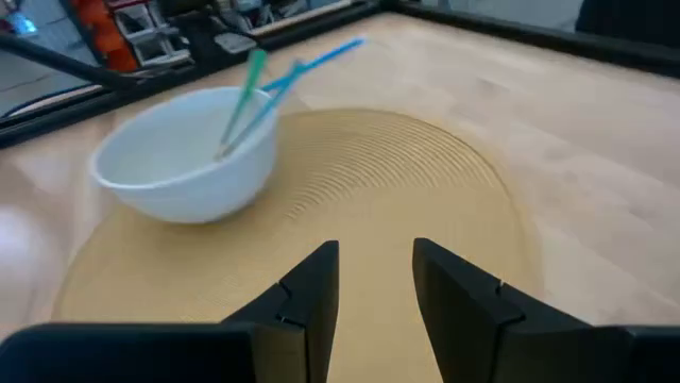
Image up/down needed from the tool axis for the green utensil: up
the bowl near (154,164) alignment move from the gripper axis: left: 0.189m, down: 0.033m
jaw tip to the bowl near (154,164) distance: 0.288m
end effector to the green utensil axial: 0.235m
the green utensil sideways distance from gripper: left: 0.105m
